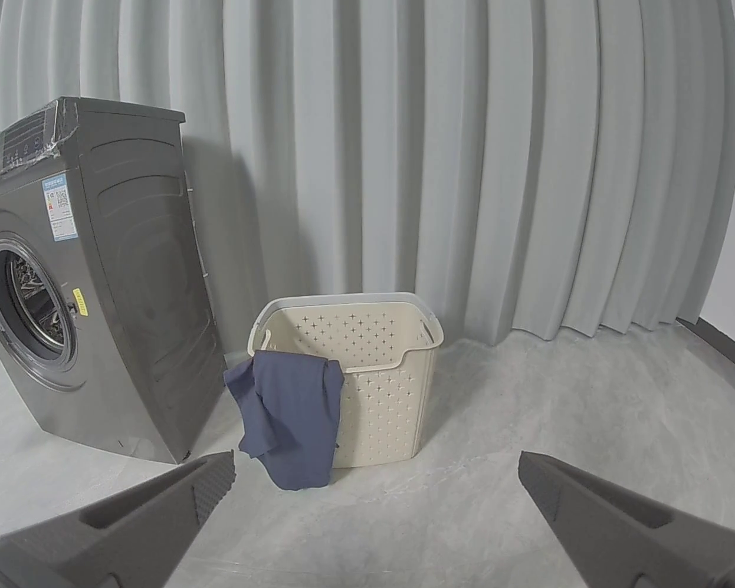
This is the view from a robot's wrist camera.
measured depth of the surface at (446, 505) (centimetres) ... 57.4
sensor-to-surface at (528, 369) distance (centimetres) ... 99.9
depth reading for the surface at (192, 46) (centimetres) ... 67.2
